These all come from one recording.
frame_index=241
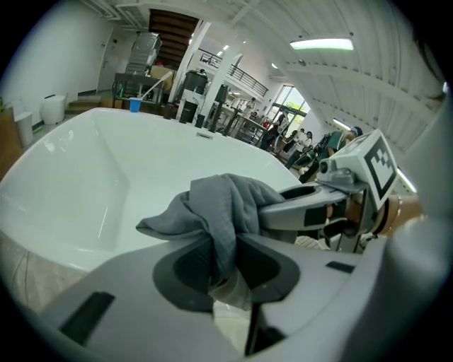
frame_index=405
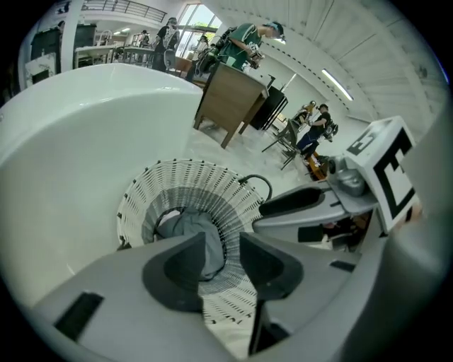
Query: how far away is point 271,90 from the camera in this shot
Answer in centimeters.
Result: about 177.7 cm
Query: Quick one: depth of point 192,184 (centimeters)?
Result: about 38.9 cm
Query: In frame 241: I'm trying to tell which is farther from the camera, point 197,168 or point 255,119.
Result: point 255,119
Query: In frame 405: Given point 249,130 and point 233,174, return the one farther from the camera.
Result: point 249,130
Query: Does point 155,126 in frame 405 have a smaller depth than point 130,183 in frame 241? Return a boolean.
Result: true
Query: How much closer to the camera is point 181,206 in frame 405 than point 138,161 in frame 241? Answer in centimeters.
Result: 10.1 cm
